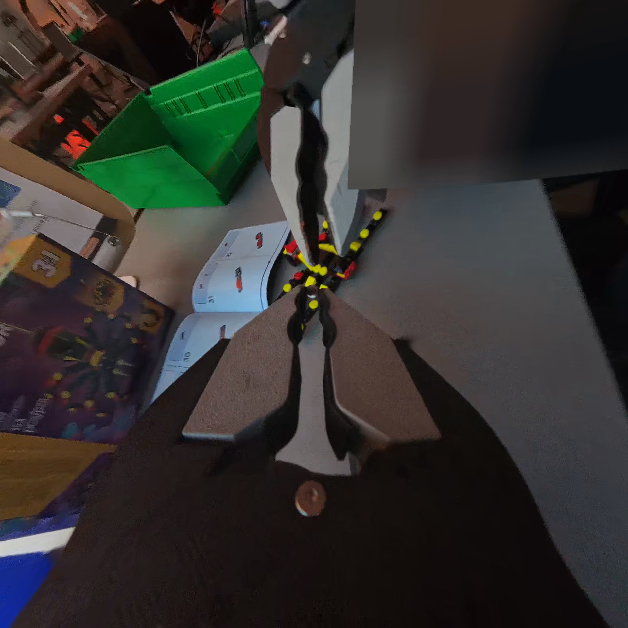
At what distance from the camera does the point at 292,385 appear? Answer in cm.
Close to 7.8 centimetres.

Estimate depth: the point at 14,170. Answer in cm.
Depth: 29.0 centimetres.

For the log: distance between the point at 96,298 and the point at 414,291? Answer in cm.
Roughly 28.8 centimetres in a straight line.

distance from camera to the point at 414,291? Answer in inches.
The depth is 8.7 inches.

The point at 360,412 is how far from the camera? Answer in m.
I'd say 0.070 metres.

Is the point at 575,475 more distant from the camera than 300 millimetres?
no

